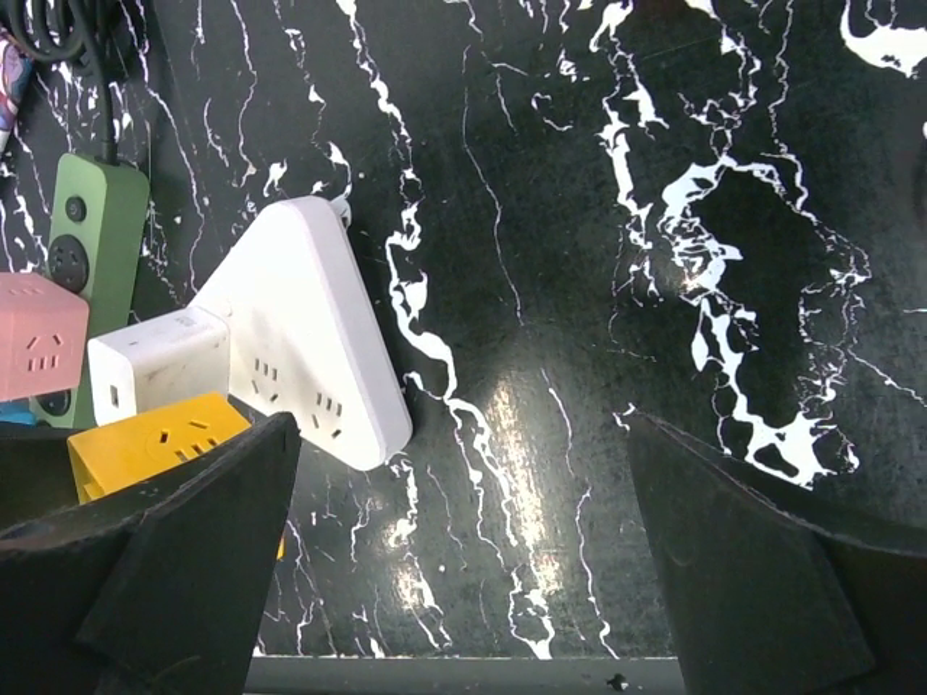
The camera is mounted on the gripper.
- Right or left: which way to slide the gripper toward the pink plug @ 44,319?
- Left
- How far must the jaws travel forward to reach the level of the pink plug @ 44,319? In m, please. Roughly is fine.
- ~0.14 meters
